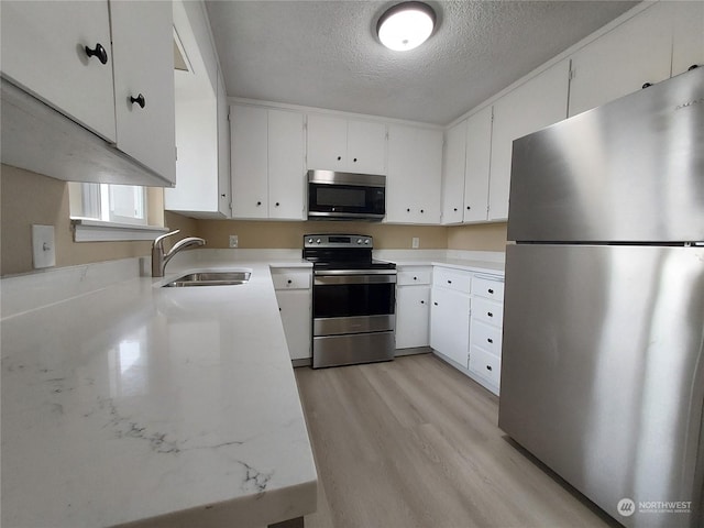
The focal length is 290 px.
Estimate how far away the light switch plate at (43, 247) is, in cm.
81.1
